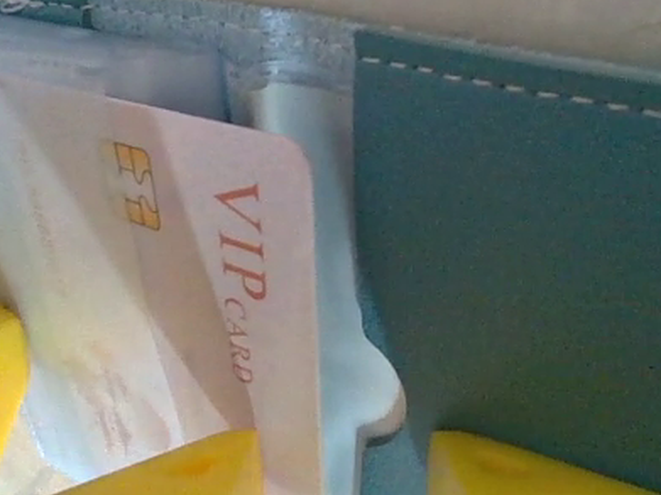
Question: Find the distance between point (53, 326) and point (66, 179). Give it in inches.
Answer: Approximately 1.3 in.

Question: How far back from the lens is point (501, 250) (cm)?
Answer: 7.2 cm or so.

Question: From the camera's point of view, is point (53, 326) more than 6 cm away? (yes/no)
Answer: Yes

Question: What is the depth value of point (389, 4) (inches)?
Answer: Somewhere near 2.7 in.

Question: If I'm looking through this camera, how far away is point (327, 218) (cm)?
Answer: About 8.2 cm from the camera.

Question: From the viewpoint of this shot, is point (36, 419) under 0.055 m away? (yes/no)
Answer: No

